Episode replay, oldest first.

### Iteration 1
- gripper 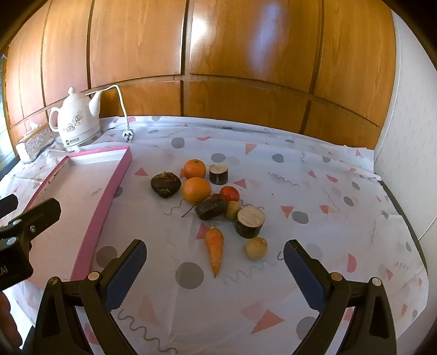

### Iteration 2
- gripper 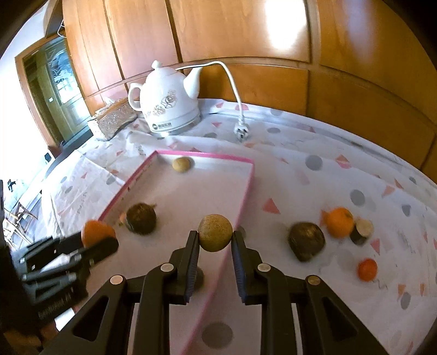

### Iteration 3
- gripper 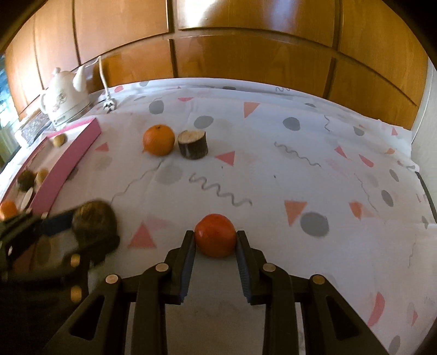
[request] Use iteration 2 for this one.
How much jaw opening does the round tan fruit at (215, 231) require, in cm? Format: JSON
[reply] {"value_cm": 2.4}
